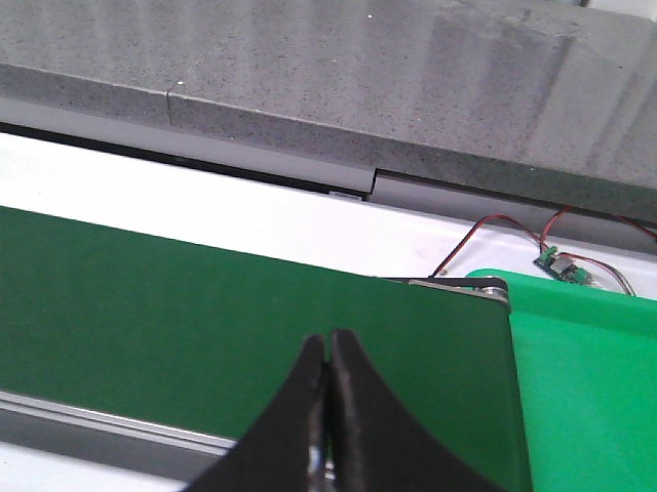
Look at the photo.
Weighing point column 265, row 284 against point column 25, row 43 for camera distance, the nearer is point column 265, row 284.
From the lens, point column 68, row 204 is about 52 cm away.
Point column 307, row 303 appears at a camera distance of 37 cm.
The distance between the lens and point column 388, row 111 is 55 cm.
The z-distance from the camera to point column 511, row 174 is 51 cm.
The actual distance between point column 307, row 303 and point column 511, row 174 is close to 27 cm.
From where the picture was taken, point column 562, row 371 is about 43 cm away.
